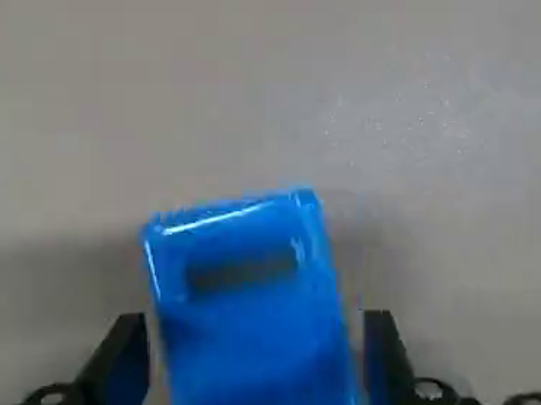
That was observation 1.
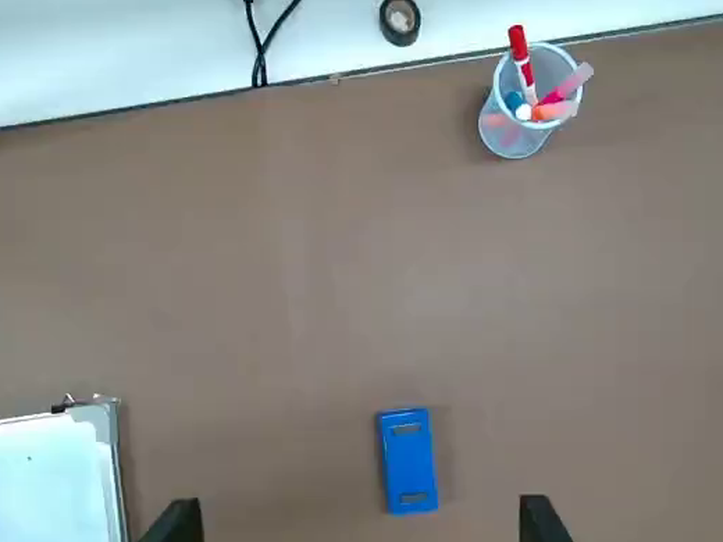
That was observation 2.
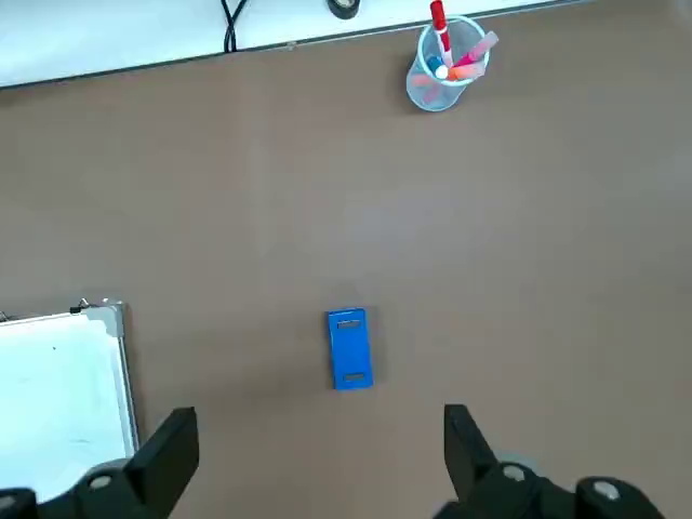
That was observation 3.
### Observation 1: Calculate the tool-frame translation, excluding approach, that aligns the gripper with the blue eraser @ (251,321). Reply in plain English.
Roughly 0.2 centimetres left and 0.4 centimetres up.

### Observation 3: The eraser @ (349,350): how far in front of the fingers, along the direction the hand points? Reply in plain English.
40.5 centimetres more.

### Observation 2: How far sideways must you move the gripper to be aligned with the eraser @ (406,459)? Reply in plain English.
Close to 1.9 centimetres right.

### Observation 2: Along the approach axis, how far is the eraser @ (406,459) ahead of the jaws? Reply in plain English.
Roughly 39.8 centimetres ahead of the tips.

